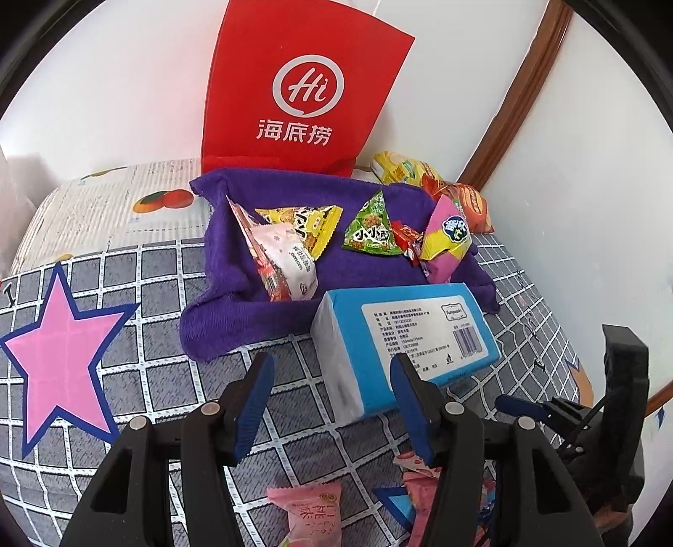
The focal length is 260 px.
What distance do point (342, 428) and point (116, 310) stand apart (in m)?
0.21

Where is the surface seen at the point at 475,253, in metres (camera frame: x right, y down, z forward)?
(0.213, -0.058, 0.338)

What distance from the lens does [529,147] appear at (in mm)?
461

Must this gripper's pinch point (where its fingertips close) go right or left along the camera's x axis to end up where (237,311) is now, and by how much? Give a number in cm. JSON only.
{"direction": "left", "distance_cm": 6.5}

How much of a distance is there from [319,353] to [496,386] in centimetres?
22.1

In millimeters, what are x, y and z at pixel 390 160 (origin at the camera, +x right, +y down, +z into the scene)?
(113, -252, 441)

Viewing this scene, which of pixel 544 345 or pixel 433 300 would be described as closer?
pixel 433 300

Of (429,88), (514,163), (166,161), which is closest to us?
(166,161)

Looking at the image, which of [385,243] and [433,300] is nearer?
[433,300]

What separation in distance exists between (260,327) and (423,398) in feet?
0.45

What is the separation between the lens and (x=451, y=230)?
0.28m

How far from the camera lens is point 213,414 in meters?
0.07

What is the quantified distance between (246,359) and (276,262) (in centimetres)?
8.0

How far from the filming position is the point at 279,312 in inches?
7.29

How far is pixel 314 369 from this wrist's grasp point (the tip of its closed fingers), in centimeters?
7.8

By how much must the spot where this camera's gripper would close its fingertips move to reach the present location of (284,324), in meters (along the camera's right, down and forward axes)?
(-0.036, -0.010, 0.067)

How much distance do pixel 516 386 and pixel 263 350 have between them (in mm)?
313

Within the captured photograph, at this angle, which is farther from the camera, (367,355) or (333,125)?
(333,125)

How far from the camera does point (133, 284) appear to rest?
0.18 meters

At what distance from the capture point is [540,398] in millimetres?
250

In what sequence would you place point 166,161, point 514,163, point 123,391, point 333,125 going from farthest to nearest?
1. point 514,163
2. point 166,161
3. point 333,125
4. point 123,391

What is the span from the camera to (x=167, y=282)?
199 mm

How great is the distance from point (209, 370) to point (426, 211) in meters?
0.38

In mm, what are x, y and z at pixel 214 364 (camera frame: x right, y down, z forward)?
(-88, 54, 176)

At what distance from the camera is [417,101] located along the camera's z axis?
16.01 inches

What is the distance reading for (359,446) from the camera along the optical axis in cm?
17.2

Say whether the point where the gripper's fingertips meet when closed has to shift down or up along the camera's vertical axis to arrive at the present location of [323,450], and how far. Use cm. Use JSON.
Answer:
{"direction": "down", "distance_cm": 7.9}
